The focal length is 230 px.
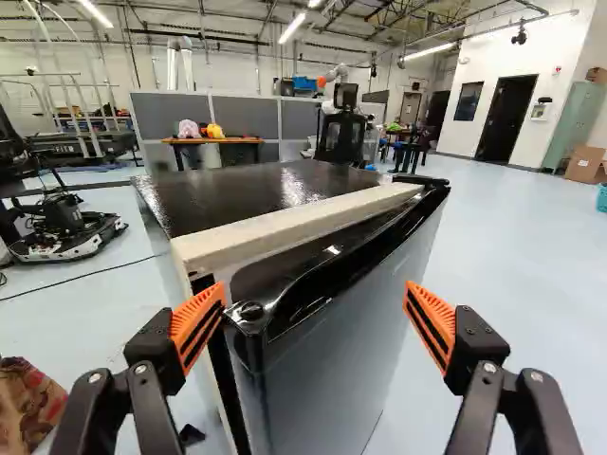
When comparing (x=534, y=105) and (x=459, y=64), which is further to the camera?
(x=459, y=64)

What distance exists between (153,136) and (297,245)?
124.19 inches

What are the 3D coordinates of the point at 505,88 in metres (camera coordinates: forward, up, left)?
(5.520, 3.698, -4.799)

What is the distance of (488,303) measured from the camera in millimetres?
1274

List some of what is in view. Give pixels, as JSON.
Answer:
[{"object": "door", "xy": [332, 355]}]

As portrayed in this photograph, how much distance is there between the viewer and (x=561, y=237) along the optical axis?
2123 millimetres

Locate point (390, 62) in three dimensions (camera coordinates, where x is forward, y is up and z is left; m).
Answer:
(7.103, 5.528, -2.450)

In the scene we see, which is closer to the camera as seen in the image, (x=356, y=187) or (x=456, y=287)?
(x=356, y=187)

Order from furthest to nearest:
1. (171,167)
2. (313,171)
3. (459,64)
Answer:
(459,64) > (171,167) > (313,171)

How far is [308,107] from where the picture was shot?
3103mm

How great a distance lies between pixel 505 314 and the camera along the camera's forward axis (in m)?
1.210

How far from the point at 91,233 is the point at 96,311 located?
0.785 m

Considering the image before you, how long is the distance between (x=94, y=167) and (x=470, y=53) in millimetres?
9414

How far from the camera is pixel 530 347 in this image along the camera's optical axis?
1021 mm

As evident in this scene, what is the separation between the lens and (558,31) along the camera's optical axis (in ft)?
14.231

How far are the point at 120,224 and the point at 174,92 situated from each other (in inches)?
62.93

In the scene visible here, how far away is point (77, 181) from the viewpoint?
10.976 ft

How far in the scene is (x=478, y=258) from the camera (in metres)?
1.737
